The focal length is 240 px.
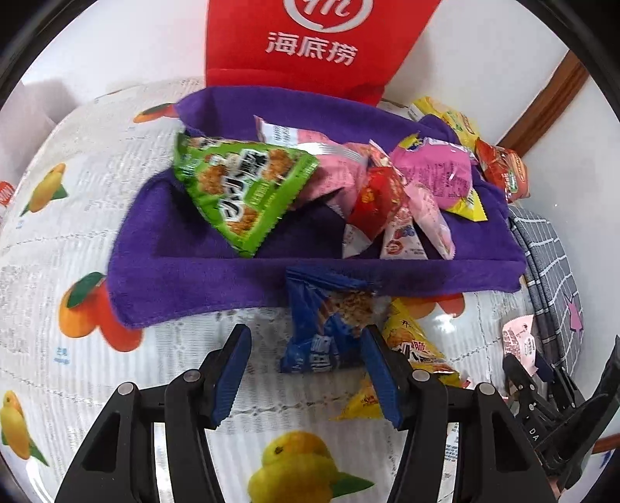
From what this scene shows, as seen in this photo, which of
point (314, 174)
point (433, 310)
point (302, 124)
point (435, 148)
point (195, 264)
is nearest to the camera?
point (195, 264)

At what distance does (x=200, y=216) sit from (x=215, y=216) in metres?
0.020

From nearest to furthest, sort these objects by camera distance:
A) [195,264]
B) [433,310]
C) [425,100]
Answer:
[195,264] < [433,310] < [425,100]

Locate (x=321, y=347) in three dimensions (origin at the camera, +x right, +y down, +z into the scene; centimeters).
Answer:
(0.8, 3.9, 11.3)

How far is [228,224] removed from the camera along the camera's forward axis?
0.435 feet

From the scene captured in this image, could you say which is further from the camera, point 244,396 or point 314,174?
point 314,174

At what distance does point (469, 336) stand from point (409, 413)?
0.151 metres

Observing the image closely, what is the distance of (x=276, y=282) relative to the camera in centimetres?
11.6

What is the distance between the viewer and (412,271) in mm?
134

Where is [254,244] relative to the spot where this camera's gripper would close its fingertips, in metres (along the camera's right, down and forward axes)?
(-0.030, -0.049, 0.008)

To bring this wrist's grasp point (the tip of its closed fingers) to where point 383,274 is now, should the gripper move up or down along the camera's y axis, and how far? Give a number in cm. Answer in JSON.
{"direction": "up", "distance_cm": 3.1}

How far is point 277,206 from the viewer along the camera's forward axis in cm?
13.0

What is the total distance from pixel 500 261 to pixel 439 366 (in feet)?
0.447

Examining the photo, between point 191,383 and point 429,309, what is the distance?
0.165m

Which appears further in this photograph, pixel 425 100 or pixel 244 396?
pixel 425 100

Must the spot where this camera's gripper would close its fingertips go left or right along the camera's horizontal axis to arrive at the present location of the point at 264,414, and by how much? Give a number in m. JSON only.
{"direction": "left", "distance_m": 0.023}

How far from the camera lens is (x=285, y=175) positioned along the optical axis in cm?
12.2

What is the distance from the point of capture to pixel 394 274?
131 millimetres

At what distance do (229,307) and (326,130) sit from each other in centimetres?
20.4

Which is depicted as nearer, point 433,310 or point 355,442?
point 355,442

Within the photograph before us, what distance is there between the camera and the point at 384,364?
0.083 m

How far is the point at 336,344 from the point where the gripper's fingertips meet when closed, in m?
0.023

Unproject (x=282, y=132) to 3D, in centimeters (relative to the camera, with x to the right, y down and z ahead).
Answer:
(-1.6, -9.3, 14.3)

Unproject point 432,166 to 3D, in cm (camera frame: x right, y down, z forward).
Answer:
(12.3, -10.0, 19.3)

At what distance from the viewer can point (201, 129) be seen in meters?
0.153

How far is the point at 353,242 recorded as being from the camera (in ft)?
0.478

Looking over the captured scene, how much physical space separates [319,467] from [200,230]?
164mm
